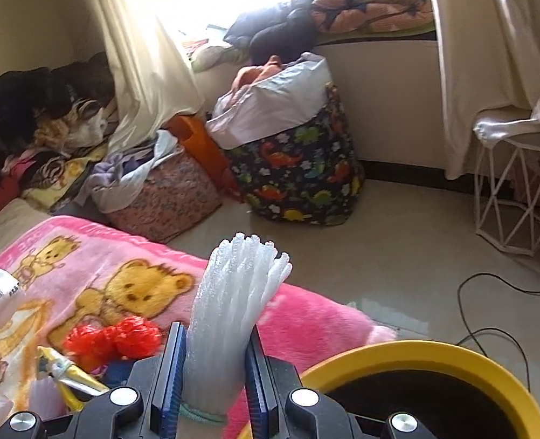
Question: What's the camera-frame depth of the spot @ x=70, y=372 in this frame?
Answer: 10.9 inches

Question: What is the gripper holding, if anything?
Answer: A bundle of whitish, translucent strips or tubes

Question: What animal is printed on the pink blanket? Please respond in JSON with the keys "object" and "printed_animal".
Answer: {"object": "pink blanket", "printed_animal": "teddy bear"}

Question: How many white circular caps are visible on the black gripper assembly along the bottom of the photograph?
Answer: Four

